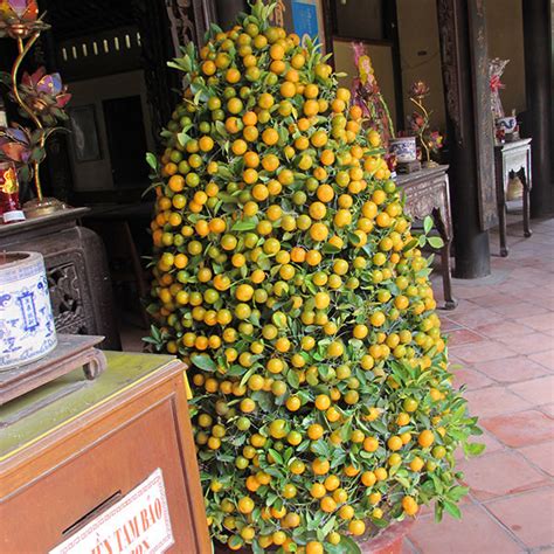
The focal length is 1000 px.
* **lens-to-red terracotta floor tile at [500, 475] distance:** 4.1m.
